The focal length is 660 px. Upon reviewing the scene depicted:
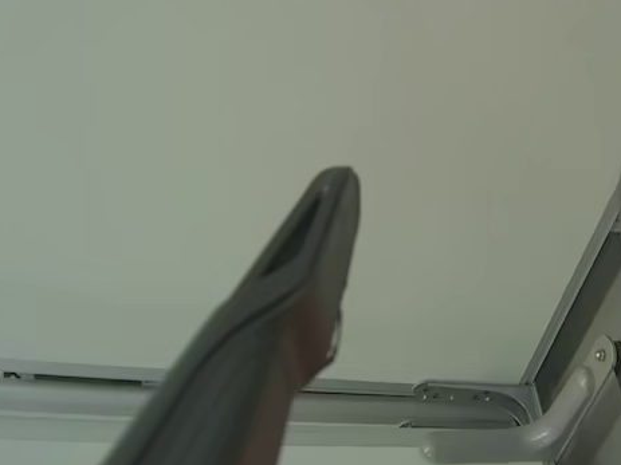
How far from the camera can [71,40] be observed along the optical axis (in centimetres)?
64.3

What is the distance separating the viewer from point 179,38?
63.9 cm

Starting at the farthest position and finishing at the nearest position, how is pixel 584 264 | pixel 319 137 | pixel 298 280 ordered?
pixel 584 264 > pixel 319 137 > pixel 298 280

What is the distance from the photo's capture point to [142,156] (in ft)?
2.377

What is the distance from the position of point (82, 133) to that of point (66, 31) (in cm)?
10.9

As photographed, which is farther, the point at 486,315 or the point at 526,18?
the point at 486,315

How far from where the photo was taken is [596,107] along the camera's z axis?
2.201ft

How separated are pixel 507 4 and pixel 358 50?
15.5 centimetres

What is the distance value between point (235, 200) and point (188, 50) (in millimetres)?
182

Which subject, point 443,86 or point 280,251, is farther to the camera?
point 443,86

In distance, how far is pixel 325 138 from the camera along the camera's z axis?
70.8 cm

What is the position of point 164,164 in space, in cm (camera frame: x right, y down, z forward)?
(-14.8, -7.3, 73.0)

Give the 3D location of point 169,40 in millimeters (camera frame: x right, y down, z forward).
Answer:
(-131, -181, 641)

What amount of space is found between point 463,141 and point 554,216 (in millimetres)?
167

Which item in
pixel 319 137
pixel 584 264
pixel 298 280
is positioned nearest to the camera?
pixel 298 280

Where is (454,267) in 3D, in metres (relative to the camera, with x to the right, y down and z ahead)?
(0.179, 0.046, 0.824)

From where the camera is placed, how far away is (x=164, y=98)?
681mm

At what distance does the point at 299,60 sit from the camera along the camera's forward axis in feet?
2.133

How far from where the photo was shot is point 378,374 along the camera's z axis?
37.48 inches

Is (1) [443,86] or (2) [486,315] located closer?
(1) [443,86]

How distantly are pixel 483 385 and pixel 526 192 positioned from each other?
347 mm

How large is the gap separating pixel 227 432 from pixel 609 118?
0.707m

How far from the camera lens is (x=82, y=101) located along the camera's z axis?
683 mm
